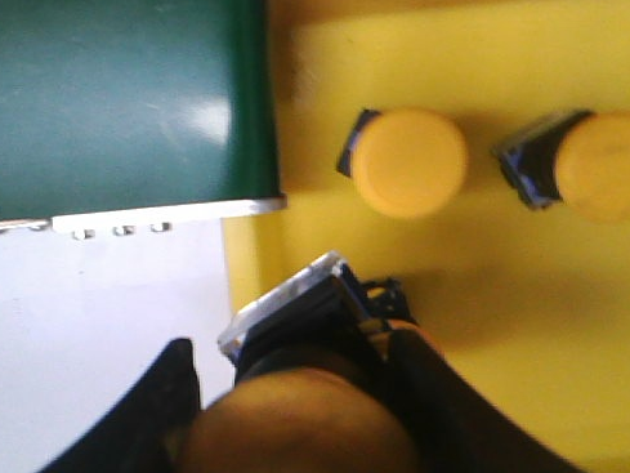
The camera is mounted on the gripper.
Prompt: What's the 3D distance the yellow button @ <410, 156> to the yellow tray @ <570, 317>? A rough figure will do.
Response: 14 cm.

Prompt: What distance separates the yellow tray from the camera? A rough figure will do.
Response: 29 cm.

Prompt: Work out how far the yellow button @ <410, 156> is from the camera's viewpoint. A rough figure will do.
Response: 21 cm.

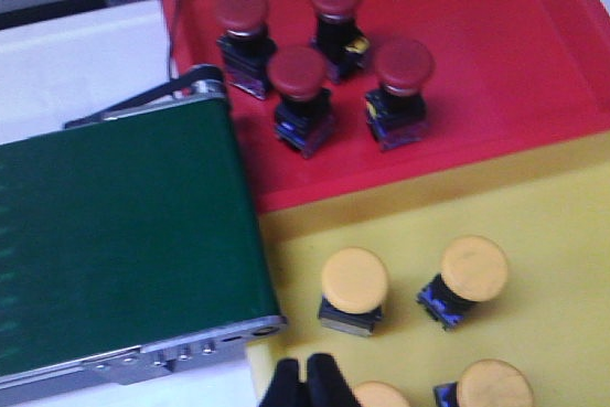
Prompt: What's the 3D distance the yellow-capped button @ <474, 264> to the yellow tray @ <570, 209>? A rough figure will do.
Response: 14 cm.

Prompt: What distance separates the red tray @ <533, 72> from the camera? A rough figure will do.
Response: 44 cm.

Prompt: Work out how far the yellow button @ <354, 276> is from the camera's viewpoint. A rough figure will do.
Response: 30 cm.

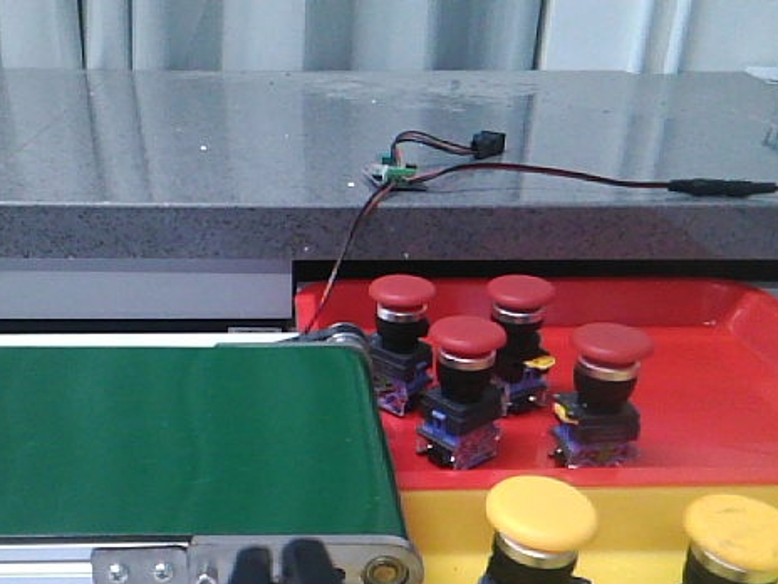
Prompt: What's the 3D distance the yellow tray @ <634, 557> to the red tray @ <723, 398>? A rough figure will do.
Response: 18 cm.

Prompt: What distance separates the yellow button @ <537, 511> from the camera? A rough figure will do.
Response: 29 cm.

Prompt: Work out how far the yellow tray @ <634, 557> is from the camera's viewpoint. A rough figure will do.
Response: 38 cm.

